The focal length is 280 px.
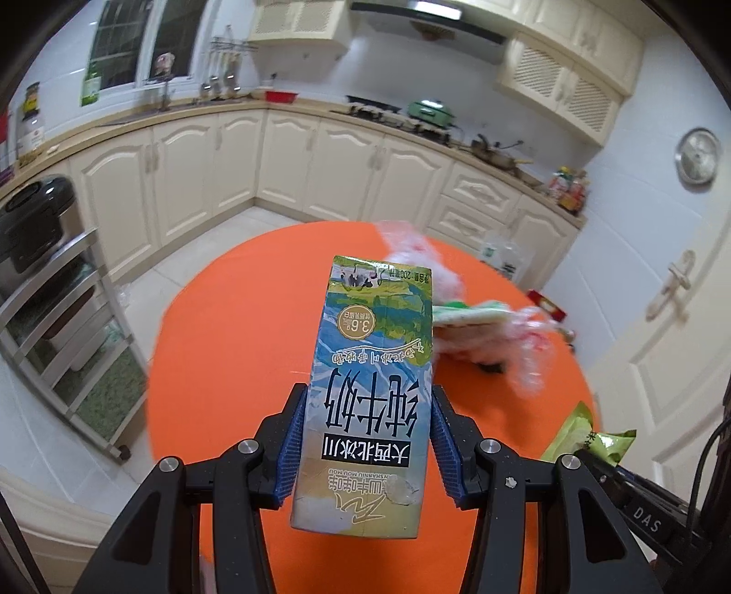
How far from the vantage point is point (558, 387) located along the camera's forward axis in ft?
1.250

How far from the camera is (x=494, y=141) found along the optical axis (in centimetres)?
174.0

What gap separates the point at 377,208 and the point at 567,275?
1.273 m

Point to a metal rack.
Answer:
(60,320)

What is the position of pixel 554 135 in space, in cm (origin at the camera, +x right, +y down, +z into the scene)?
(138.4, -140.3, 149.9)

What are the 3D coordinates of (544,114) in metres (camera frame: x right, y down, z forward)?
(1.214, -1.458, 1.345)

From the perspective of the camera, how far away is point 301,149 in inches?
67.32

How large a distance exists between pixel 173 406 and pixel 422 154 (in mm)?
1756

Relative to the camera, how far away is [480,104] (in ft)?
5.238

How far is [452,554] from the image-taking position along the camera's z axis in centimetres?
18.9

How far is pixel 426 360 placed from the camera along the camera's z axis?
4.56 inches

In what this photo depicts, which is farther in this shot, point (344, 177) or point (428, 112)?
point (344, 177)

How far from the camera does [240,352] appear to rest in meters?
0.286

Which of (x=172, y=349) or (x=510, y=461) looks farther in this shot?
(x=172, y=349)

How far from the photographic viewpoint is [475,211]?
5.255ft

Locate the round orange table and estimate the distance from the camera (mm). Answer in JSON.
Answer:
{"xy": [219, 347], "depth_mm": 283}

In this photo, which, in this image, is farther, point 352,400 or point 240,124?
point 240,124

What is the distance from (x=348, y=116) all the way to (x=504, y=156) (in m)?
1.024

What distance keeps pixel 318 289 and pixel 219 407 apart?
211 millimetres
